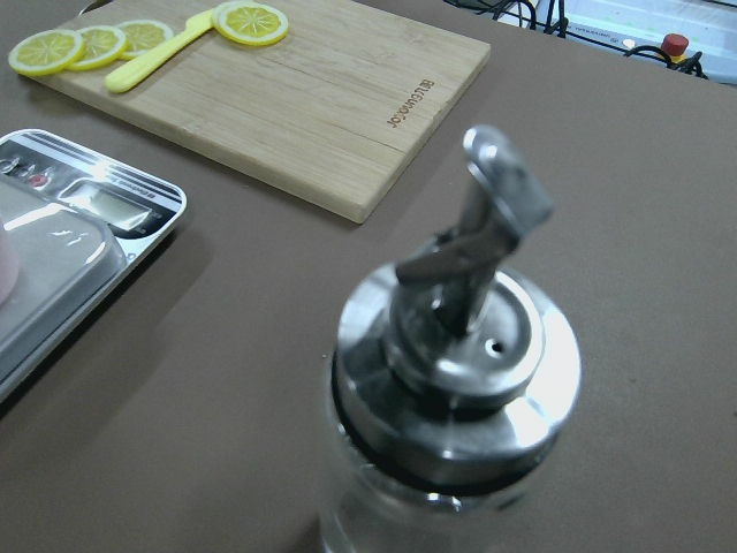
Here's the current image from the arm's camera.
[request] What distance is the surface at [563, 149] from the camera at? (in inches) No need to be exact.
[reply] 16 in.
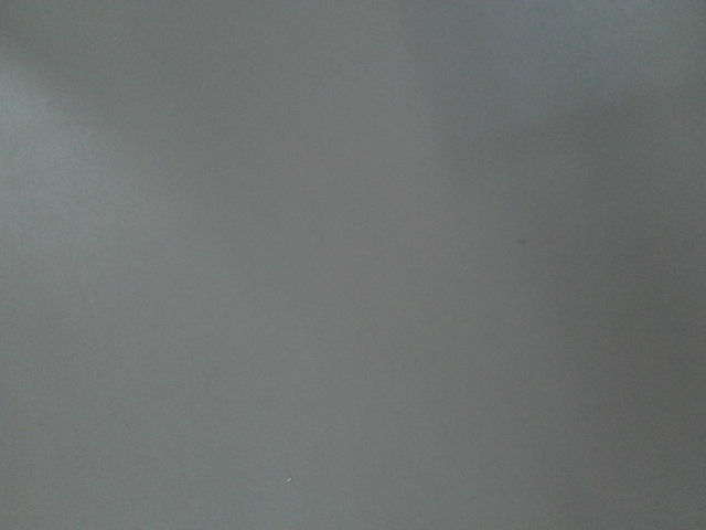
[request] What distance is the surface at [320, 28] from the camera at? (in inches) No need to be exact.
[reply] 17 in.
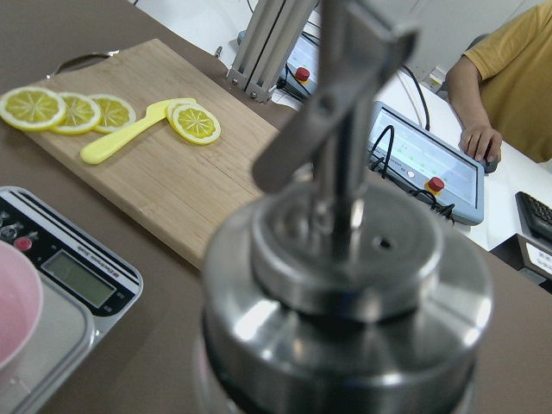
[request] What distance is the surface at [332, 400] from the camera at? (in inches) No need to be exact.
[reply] 4 in.
